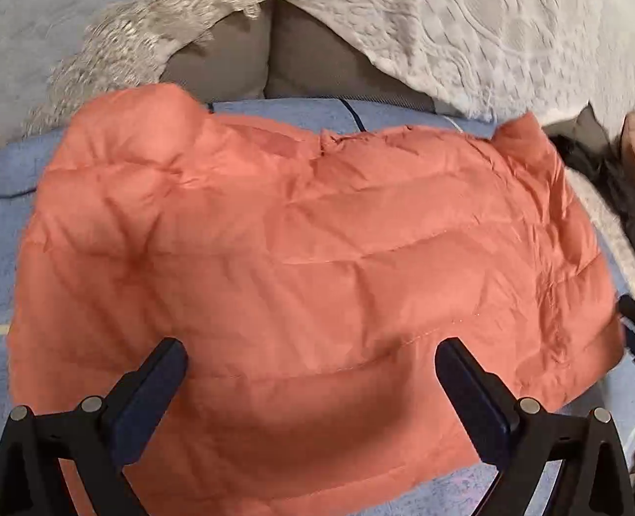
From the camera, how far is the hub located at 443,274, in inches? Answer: hub not found
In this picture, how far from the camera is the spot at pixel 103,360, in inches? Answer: 4
